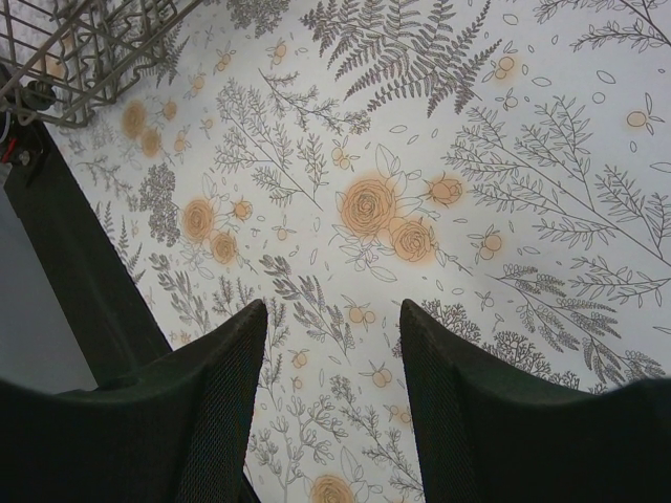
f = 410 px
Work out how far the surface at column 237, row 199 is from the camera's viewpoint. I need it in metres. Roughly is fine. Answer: The surface at column 237, row 199 sits about 0.35 m away.
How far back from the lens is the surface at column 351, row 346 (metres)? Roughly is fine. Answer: Somewhere near 0.30 m.
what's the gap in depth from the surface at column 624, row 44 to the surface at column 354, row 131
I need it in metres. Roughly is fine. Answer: Around 0.08 m deeper.
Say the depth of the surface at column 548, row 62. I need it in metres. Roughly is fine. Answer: 0.24 m, roughly.
